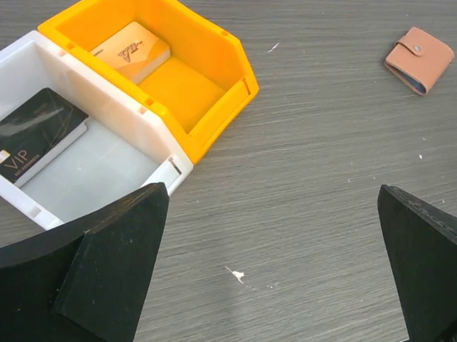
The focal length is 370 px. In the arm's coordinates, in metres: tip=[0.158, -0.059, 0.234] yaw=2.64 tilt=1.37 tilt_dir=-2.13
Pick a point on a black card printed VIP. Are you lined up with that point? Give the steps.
Black card printed VIP: at (11, 147)
Where the gripper would land, going straight down: (212, 273)
Offset right in the picture ≈ -0.192 m
Offset up in the picture ≈ 0.098 m
Picture right, in the arm's axes = (cos(yaw), sin(yaw)) = (cos(2.64), sin(2.64)) = (-0.877, 0.481)
Picture up, in the arm's axes = (-sin(yaw), cos(yaw)) = (-0.481, -0.877)
Move = offset right · picture right + offset up · picture up = -0.192 · (-0.877, 0.481) + 0.098 · (-0.481, -0.877) = (0.121, -0.178) m
Goal = tip + move = (0.158, -0.059) + (0.121, -0.178) = (0.279, -0.237) m
Length of the move = √(0.121² + (-0.178)²) = 0.215 m
Lined up (within 0.02 m)? 0.215 ≥ 0.02, so no
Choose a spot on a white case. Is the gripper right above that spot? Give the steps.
White case: at (125, 154)
Where the gripper would land, going straight down: (212, 273)
Offset right in the picture ≈ -0.098 m
Offset up in the picture ≈ 0.112 m
Picture right, in the arm's axes = (cos(yaw), sin(yaw)) = (cos(2.64), sin(2.64)) = (-0.877, 0.481)
Picture up, in the arm's axes = (-sin(yaw), cos(yaw)) = (-0.481, -0.877)
Move = offset right · picture right + offset up · picture up = -0.098 · (-0.877, 0.481) + 0.112 · (-0.481, -0.877) = (0.032, -0.145) m
Goal = tip + move = (0.158, -0.059) + (0.032, -0.145) = (0.190, -0.204) m
Length of the move = √(0.032² + (-0.145)²) = 0.148 m
Lined up (within 0.02 m)? 0.148 ≥ 0.02, so no
